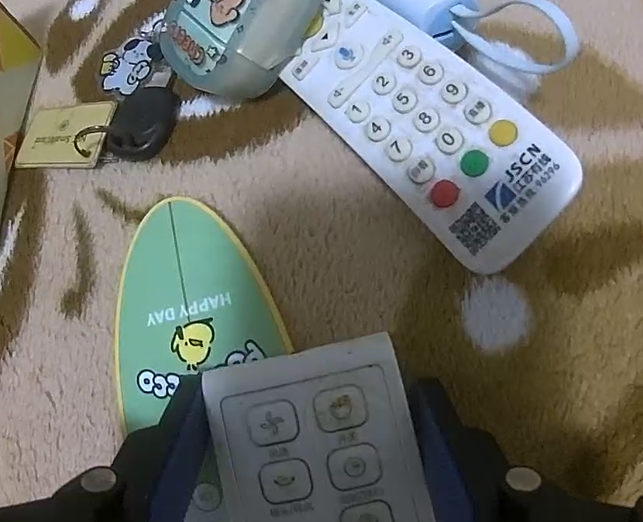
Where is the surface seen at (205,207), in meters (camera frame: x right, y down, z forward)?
(-0.037, -0.017, 0.149)

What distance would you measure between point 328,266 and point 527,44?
10.9 centimetres

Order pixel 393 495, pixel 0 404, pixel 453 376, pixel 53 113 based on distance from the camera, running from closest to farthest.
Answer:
pixel 393 495 → pixel 453 376 → pixel 0 404 → pixel 53 113

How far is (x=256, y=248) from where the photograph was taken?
5.67 inches

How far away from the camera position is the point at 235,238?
14.5cm

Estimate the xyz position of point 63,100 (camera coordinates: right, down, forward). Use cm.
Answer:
(-11.5, -7.2, 18.2)

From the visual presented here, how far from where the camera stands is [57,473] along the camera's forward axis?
0.131m

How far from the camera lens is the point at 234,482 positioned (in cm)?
10.2

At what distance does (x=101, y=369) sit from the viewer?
0.461 ft

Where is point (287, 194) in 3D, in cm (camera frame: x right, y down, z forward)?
(-1.1, -2.1, 14.9)

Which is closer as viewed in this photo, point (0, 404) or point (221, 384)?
point (221, 384)

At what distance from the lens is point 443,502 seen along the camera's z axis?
84 mm

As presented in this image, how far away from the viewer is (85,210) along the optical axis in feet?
0.533

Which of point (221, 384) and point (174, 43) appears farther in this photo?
point (174, 43)

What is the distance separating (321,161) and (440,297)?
0.188 feet

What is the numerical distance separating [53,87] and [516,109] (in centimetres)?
19.4

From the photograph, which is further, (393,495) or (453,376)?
(453,376)

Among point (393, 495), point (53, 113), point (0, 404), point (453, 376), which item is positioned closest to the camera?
point (393, 495)

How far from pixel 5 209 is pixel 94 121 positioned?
5.5 cm

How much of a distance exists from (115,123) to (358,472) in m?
0.150

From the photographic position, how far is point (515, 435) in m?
0.113

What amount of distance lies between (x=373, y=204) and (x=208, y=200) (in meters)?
0.054

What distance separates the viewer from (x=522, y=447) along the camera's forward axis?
111 millimetres
